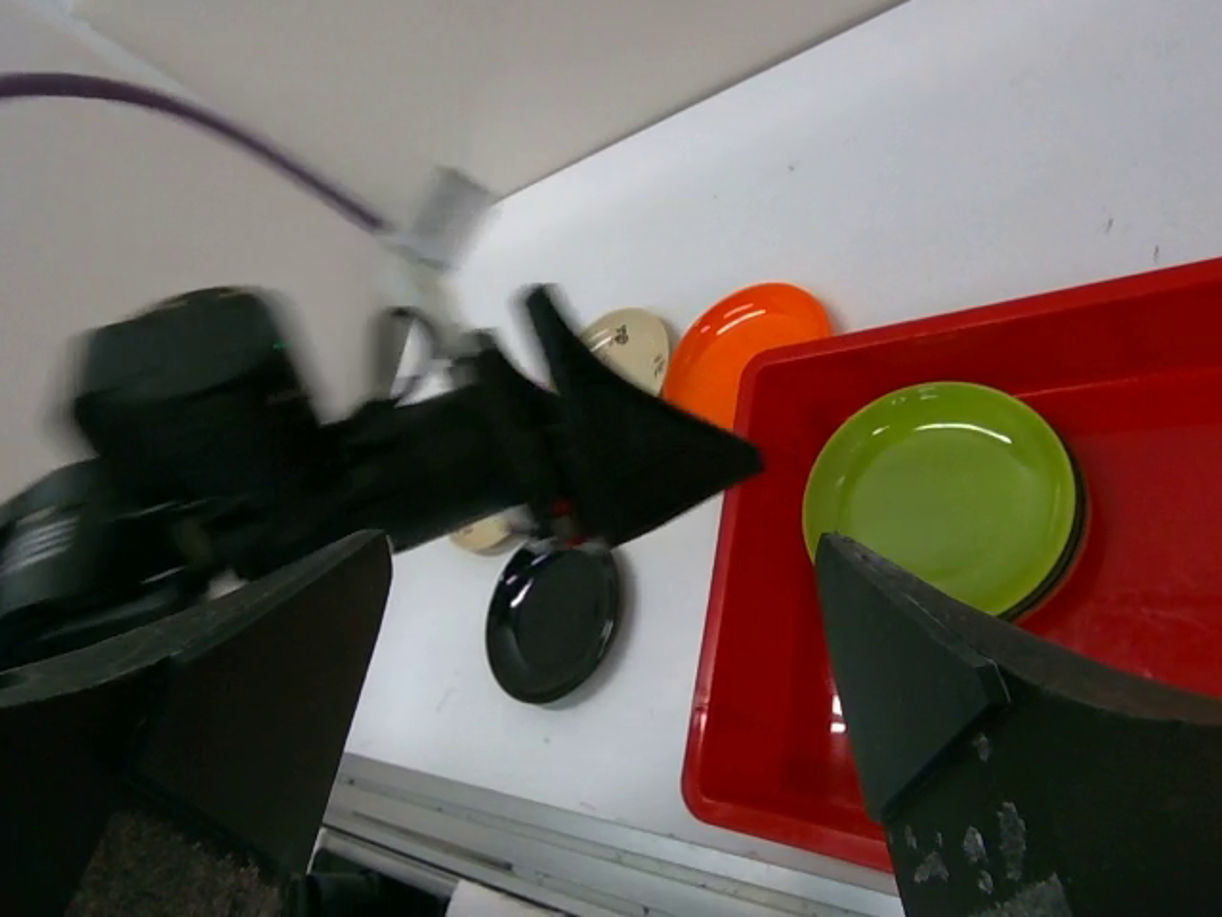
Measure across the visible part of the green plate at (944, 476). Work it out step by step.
Real size: about 14.8 cm
Edge pixels: (823, 447), (1074, 527)
Apparent size = sqrt((1074 - 823)^2 + (527 - 447)^2) = 263 px
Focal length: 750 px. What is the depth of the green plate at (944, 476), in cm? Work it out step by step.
Depth = focal length * real size / apparent size = 750 * 14.8 / 263 = 42.2 cm
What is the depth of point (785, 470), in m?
0.496
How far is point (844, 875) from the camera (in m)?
0.418
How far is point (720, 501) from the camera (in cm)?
57.2
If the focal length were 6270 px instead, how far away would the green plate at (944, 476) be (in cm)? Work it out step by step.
Depth = focal length * real size / apparent size = 6270 * 14.8 / 263 = 352.8 cm
